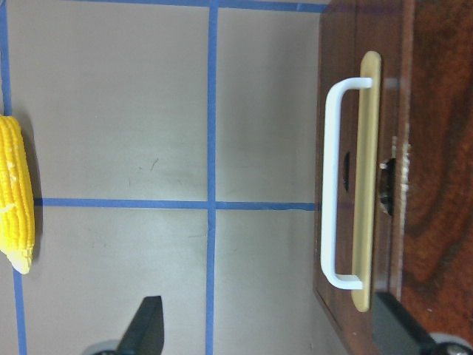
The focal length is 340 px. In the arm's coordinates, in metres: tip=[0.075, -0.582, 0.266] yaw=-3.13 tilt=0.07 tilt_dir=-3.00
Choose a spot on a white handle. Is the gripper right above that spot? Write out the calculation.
White handle: at (342, 281)
Where the gripper would land: (234, 202)
Offset right in the image: about 0.078 m
Offset up in the image: about -0.038 m
Image right, in the arm's axes = (cos(yaw), sin(yaw)) = (cos(-3.13), sin(-3.13)) = (-1.000, -0.012)
Image up, in the arm's axes = (-sin(yaw), cos(yaw)) = (0.012, -1.000)
Move = offset right * image right + offset up * image up = 0.078 * (-1.000, -0.012) + (-0.038) * (0.012, -1.000) = (-0.078, 0.037) m
New position = tip + move = (0.075, -0.582) + (-0.078, 0.037) = (-0.003, -0.545) m
Distance to move = sqrt((-0.078)^2 + 0.037^2) = 0.086 m
Lined up (within 0.02 m)? 0.086 >= 0.02, so no
